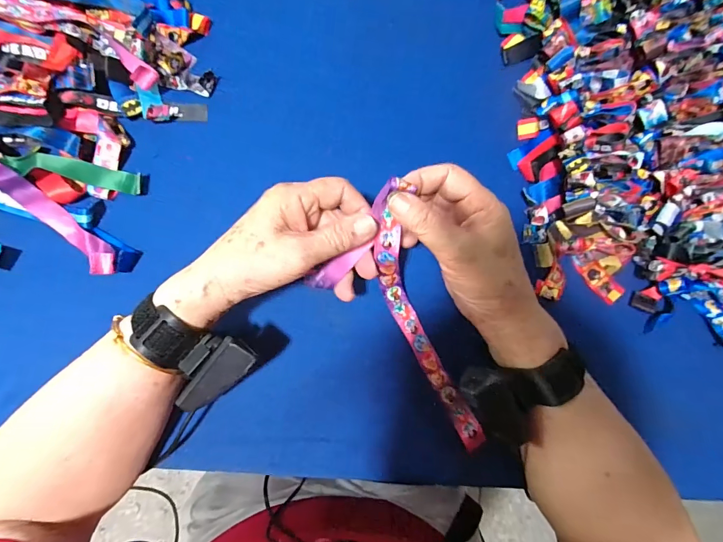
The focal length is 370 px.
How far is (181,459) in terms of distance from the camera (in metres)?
0.308

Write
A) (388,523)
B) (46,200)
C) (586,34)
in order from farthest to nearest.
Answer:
(586,34), (388,523), (46,200)

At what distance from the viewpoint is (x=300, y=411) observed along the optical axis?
334mm

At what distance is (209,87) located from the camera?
1.233 ft

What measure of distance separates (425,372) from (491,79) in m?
0.331

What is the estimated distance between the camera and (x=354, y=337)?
0.353m

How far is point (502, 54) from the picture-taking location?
1.409 ft

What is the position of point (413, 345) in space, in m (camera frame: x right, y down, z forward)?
(0.048, 0.070, 0.347)

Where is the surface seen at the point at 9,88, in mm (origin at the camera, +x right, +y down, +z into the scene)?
(-325, -168, 340)

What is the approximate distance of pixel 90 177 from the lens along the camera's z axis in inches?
13.37

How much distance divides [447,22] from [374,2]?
0.304ft

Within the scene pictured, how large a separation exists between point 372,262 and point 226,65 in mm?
275

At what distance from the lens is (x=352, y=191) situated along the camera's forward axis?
0.939 ft

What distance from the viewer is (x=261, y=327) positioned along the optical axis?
341 mm

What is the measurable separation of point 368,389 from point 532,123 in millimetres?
329

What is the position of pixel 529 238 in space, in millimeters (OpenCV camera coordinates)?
(174, -34, 390)

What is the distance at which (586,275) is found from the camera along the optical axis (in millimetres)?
385

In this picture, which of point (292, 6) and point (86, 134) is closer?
point (86, 134)

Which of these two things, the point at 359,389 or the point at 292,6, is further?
the point at 292,6

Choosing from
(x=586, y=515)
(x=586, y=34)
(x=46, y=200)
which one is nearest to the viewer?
(x=586, y=515)

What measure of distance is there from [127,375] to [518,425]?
0.303 metres

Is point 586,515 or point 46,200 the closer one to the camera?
point 586,515

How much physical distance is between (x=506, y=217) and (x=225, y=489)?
0.425m
